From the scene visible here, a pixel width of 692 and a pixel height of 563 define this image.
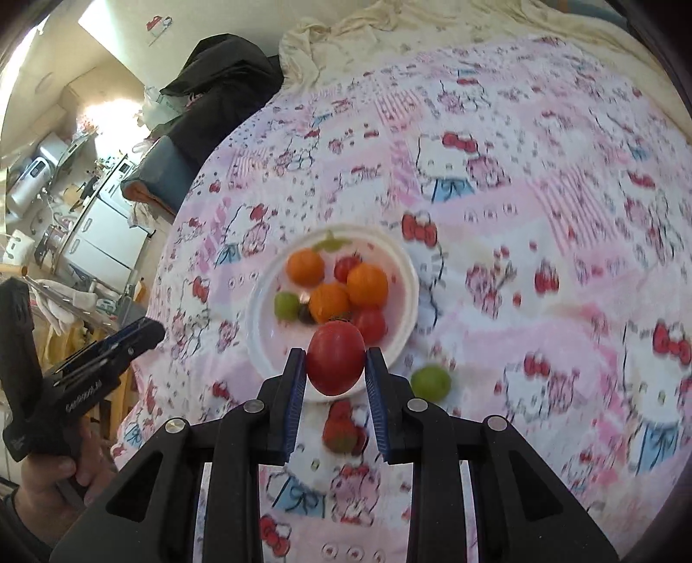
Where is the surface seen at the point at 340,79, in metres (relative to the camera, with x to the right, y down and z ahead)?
(0.015, -0.651, 0.650)

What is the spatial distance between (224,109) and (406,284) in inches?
36.60

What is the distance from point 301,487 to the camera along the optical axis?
0.628 feet

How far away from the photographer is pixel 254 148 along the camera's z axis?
527mm

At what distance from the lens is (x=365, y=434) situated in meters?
0.20

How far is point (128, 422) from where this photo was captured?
31.9 centimetres

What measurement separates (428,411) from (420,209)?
23.8 centimetres

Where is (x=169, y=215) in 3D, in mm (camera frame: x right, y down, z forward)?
(-396, -172, 532)

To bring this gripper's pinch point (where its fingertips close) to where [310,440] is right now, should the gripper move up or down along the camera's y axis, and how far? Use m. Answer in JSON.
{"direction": "down", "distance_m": 0.107}

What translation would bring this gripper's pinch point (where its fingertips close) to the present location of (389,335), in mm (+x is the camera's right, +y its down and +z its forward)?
(49, 7, 111)

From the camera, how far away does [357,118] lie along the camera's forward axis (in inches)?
16.69

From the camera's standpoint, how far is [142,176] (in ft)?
1.43

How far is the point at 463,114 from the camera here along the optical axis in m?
0.31

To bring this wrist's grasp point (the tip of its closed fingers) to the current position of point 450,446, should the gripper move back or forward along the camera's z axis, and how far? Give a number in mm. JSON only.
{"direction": "back", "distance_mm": 74}

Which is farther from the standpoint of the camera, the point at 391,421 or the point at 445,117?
the point at 445,117

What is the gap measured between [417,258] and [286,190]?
0.839ft

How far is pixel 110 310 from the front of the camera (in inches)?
66.99

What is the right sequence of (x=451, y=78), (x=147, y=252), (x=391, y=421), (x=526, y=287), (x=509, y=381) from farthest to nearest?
(x=147, y=252) → (x=451, y=78) → (x=526, y=287) → (x=509, y=381) → (x=391, y=421)

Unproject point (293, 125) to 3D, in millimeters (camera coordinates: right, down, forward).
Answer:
(-96, -375, 532)

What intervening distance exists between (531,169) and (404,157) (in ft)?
0.56

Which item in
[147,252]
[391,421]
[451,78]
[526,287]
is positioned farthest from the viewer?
[147,252]

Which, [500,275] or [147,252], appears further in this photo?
[147,252]

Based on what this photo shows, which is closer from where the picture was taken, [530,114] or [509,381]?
[509,381]

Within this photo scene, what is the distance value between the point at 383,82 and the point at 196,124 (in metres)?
0.54

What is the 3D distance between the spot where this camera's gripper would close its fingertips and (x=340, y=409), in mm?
123

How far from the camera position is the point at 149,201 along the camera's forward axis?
47.8 centimetres

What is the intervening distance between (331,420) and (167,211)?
56.7 centimetres
